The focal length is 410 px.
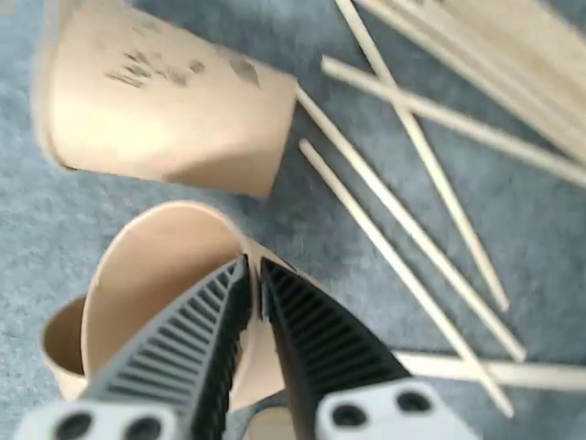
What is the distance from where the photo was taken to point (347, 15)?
193 mm

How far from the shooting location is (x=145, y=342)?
0.306ft

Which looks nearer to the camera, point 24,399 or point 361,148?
point 361,148

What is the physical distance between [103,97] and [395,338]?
0.632 feet

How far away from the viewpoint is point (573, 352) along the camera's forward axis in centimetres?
23.5

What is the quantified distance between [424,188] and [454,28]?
75mm

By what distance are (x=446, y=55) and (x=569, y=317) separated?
0.518 feet

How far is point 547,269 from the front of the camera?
0.730ft

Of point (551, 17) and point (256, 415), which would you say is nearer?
point (551, 17)

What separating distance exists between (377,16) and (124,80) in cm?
11.8

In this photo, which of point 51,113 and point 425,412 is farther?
point 51,113

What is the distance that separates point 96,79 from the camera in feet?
0.48

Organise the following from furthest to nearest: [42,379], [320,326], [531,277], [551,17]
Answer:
[42,379]
[531,277]
[551,17]
[320,326]

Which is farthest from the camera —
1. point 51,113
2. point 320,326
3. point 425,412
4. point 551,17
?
point 551,17

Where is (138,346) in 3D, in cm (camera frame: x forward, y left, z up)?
(9.2, 3.4, -2.8)

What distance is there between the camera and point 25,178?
226 millimetres

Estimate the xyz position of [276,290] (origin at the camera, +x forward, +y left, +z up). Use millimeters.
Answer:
(116, 5, -19)

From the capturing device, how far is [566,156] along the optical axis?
0.671 feet

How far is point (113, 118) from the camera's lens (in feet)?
0.49

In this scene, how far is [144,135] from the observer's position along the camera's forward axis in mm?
154

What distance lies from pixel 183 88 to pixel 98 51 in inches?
1.20

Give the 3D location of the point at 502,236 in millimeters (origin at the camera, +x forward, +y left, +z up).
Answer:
(219, -111, -8)

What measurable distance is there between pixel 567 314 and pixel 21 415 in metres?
0.34
